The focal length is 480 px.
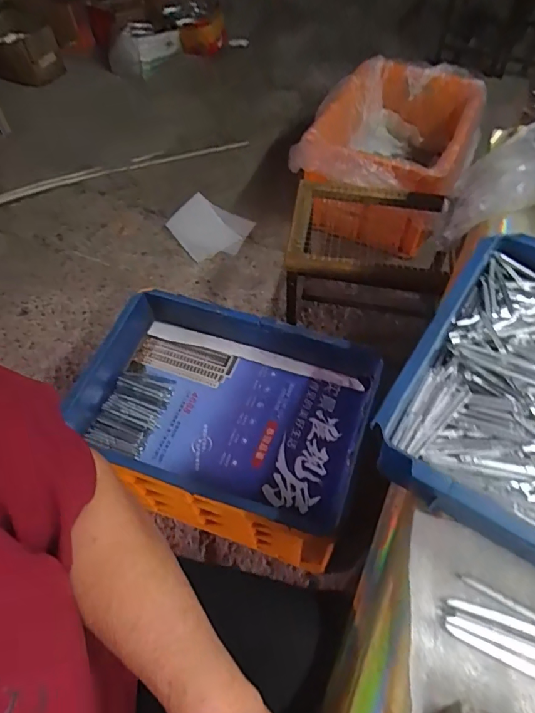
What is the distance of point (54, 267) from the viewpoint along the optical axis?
3.825 ft

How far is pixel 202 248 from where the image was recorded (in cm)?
125.8

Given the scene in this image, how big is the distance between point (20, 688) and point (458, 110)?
1.422m

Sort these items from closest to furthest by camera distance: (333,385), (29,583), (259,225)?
(29,583) < (333,385) < (259,225)

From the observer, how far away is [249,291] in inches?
46.63

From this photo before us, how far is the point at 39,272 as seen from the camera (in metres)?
1.169

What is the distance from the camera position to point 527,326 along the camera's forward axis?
17.05 inches

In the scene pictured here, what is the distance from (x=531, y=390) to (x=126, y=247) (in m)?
1.069

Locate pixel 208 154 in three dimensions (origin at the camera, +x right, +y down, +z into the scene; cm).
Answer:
(-16.8, -57.3, 134.9)

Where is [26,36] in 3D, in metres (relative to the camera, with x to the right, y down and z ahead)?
(-0.676, -0.898, 1.335)

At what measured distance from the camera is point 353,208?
115.7cm

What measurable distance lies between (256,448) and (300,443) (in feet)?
0.218

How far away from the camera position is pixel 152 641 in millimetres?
280

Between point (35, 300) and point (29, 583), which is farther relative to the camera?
point (35, 300)

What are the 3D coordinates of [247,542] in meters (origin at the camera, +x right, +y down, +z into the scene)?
(-0.037, 0.338, 0.863)

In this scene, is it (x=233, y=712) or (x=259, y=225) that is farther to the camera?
(x=259, y=225)

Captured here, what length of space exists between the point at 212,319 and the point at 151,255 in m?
0.536

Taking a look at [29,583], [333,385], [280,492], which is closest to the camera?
[29,583]

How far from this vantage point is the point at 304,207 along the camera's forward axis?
36.26 inches

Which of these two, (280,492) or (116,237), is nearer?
(280,492)

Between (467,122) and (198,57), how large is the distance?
84.3 centimetres

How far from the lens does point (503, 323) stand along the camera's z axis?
1.429 ft

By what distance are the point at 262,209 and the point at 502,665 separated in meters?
1.137
